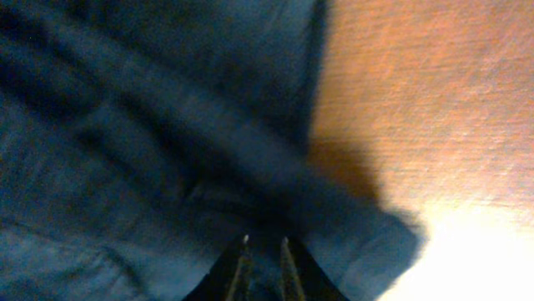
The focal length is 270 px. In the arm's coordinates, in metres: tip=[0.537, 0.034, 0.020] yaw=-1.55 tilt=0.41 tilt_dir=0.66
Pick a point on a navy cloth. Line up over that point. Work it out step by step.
Navy cloth: at (151, 142)
Spot straight below the gripper: (277, 225)
Error right in the image: about -0.060 m
Error up in the image: about 0.034 m
Image right, in the arm's axes = (cos(yaw), sin(yaw)) = (cos(-1.55), sin(-1.55)) = (0.021, -1.000)
Image up, in the arm's axes = (-sin(yaw), cos(yaw)) = (1.000, 0.021)
Move = error right * image right + error up * image up = -0.060 * (0.021, -1.000) + 0.034 * (1.000, 0.021) = (0.033, 0.061) m
Target = tip + move = (0.537, 0.034) + (0.033, 0.061) = (0.570, 0.095) m
Distance to move = sqrt(0.033^2 + 0.061^2) = 0.069 m
Lined up already (within 0.02 m)? 0.069 >= 0.02, so no
